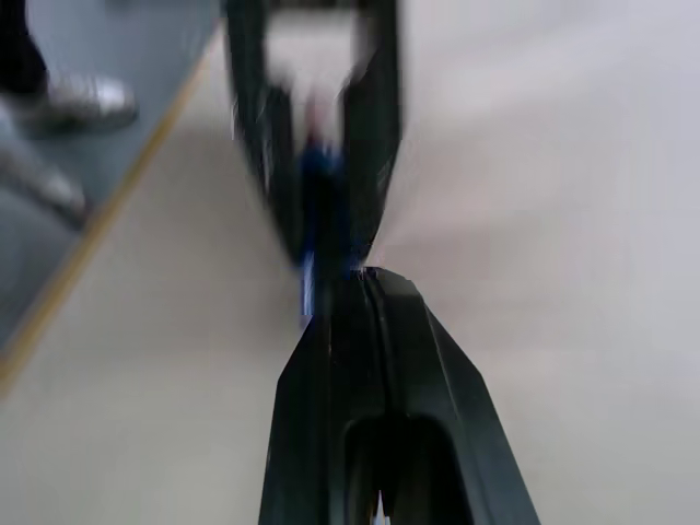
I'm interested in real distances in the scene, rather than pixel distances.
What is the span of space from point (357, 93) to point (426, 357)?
68 millimetres

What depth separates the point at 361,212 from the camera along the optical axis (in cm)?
11.2

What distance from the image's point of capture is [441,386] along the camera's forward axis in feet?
0.198

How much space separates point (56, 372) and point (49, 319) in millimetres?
15

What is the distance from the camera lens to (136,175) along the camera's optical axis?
131 millimetres

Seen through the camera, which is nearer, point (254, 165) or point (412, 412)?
point (412, 412)

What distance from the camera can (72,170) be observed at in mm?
914

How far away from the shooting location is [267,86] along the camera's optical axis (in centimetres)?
10.7

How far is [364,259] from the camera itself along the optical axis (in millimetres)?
113

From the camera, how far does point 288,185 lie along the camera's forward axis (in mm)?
114

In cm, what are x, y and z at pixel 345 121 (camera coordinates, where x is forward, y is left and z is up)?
(10.6, 0.0, 3.5)

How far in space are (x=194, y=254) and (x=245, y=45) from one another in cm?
5.7

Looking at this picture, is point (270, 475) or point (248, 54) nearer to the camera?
point (270, 475)

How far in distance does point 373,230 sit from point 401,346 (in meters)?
0.052

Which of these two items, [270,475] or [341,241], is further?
[341,241]

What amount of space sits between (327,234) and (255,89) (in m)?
0.041

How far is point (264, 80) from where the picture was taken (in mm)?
108

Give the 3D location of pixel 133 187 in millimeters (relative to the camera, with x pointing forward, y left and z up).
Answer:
(129, 64, 23)

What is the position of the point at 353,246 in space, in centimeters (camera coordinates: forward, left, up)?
(11.0, -0.2, 0.4)

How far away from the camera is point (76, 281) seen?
0.383 feet

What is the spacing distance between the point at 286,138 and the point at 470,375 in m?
0.074
